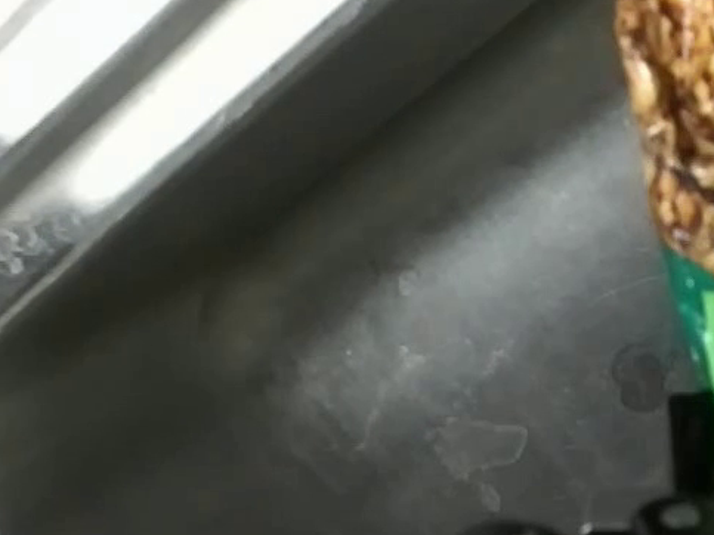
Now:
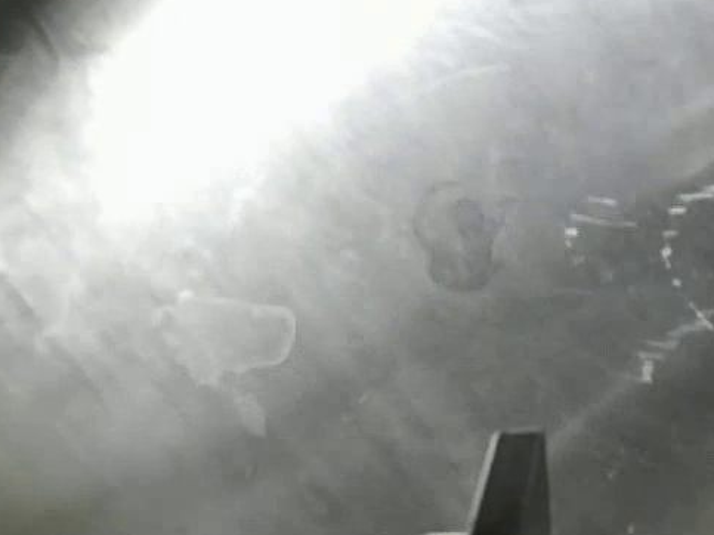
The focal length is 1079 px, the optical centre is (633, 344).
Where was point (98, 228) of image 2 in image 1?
[395, 378]
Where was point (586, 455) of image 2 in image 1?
out of view
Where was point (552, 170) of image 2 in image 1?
hidden
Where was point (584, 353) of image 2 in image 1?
out of view
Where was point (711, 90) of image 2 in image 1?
out of view
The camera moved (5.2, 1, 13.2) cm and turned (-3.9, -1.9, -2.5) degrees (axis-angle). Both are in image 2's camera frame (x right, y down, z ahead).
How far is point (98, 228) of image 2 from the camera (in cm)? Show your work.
In image 1: (395, 378)
Lens distortion: small
With the camera's turn undone = (395, 378) rotated by (3.9, 1.9, 2.5) degrees = (433, 295)
Disparity in x = 433 − 98 = 335 px
Pixels from centre = 433 − 633 = -200 px
Depth = (focal length × move right − pixels from centre × move ahead) ÷ disparity = (1079 × 5.2 − (-200) × 13.2) ÷ 335 = (5610.8 − (-2640)) ÷ 335 = 8250.8 ÷ 335 = 24.6 cm
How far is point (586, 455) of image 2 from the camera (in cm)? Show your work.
In image 1: out of view, so can't triangulate
Depth by eye ≈ 24.4 cm
